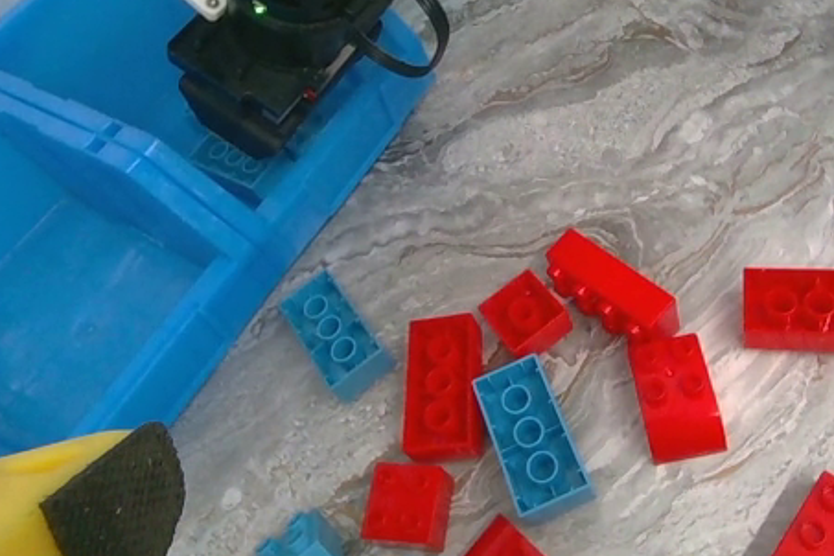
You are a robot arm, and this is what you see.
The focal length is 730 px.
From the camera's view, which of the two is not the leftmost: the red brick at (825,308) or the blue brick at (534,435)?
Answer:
the red brick
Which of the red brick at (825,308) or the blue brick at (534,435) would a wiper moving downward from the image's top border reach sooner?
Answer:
the red brick
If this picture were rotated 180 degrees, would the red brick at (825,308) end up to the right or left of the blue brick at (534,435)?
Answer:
left
